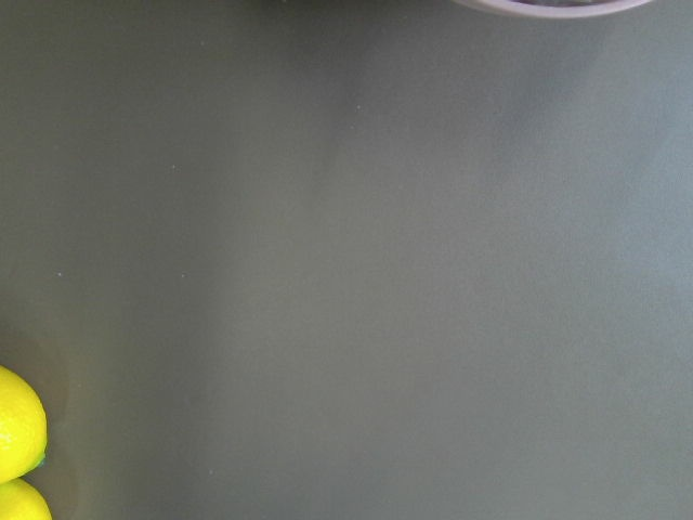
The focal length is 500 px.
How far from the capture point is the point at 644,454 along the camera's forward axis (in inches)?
14.06

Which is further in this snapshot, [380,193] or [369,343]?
[369,343]

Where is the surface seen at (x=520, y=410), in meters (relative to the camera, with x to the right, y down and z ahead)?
(0.118, 0.103, 0.342)

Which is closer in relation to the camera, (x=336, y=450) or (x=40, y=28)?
(x=40, y=28)

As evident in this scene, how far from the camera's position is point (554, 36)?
281 millimetres

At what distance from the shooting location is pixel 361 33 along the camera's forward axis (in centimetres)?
27.5

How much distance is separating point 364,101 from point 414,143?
38mm

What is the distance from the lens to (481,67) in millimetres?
283

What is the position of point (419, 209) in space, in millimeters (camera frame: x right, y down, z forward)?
(43, -29, 302)

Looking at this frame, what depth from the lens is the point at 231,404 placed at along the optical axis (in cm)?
32.9

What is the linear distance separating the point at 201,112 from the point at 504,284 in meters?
0.21

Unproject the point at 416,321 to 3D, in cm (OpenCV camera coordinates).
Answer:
(4.4, 4.0, 32.1)

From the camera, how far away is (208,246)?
301 mm

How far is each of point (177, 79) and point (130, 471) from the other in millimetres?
256

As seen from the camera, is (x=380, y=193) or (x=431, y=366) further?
(x=431, y=366)

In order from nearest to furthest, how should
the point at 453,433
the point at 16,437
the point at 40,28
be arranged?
the point at 40,28, the point at 16,437, the point at 453,433

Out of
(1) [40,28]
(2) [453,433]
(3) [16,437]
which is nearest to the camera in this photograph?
(1) [40,28]

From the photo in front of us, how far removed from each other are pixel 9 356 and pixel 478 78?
331 mm

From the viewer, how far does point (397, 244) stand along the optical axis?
1.007 ft

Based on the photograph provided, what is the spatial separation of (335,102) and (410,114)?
44 mm

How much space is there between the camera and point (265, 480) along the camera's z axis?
0.34 metres

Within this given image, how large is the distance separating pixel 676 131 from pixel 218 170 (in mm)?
273

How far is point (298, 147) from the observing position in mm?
289
